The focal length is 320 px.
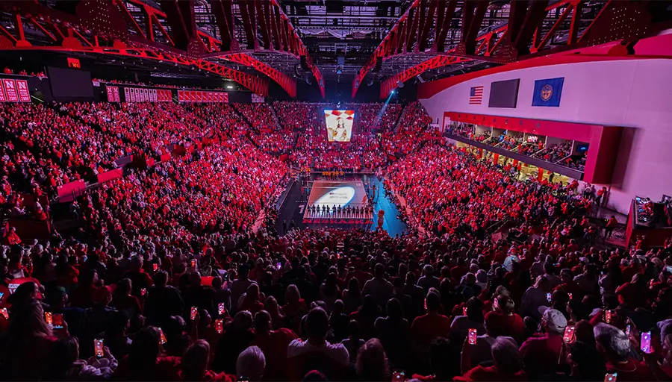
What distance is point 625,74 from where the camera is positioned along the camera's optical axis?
1299cm

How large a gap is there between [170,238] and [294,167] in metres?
21.1

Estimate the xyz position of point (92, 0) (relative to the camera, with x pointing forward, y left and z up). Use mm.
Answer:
(4535, 3405, 2664)

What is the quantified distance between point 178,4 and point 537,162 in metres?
17.9

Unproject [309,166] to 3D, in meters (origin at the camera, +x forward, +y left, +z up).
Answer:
(31.59, 2.58, 2.43)

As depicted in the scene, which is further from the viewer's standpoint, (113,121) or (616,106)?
(113,121)

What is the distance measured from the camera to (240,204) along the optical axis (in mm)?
19000

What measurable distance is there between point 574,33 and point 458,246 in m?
6.43

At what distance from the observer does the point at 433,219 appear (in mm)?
17672

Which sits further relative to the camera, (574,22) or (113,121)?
(113,121)

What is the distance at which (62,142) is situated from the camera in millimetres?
14703

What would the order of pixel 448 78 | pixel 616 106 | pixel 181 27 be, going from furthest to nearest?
1. pixel 448 78
2. pixel 616 106
3. pixel 181 27

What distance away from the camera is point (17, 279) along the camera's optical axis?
507 centimetres

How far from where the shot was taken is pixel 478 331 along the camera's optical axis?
3572mm

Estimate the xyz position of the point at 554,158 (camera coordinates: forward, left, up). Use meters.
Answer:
(16.55, -11.13, 1.66)

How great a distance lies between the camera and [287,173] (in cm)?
2978

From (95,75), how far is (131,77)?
4567mm

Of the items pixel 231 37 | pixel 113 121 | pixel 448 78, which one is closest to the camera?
pixel 231 37

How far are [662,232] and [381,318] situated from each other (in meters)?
12.1

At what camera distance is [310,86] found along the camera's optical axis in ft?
141

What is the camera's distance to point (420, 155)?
29.5 meters

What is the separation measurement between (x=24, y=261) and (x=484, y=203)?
17.2m

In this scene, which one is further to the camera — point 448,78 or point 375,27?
point 448,78
